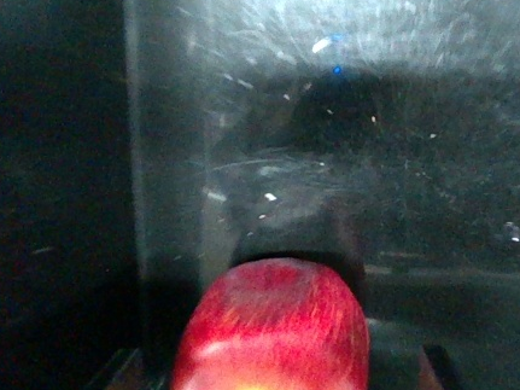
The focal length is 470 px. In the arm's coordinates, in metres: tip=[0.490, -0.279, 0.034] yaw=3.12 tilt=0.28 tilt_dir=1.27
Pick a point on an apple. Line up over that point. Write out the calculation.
Apple: at (270, 367)
Going straight down, the gripper lands at: (284, 357)
Error right in the image ~ 0.000 m
Error up in the image ~ 0.015 m, after correcting for the viewing angle (in raw pixels, the point is below the landing spot)
Image right, in the arm's axes = (cos(yaw), sin(yaw)) = (cos(3.12), sin(3.12)) = (-1.000, 0.022)
Image up, in the arm's axes = (-sin(yaw), cos(yaw)) = (-0.022, -1.000)
Move = error right * image right + error up * image up = 0.000 * (-1.000, 0.022) + 0.015 * (-0.022, -1.000) = (0.000, -0.015) m
New position = tip + move = (0.490, -0.279) + (0.000, -0.015) = (0.490, -0.294) m
Length of the move = sqrt(0.000**2 + (-0.015)**2) = 0.015 m
Lined up to begin with (within 0.02 m)? 0.015 < 0.02, so yes
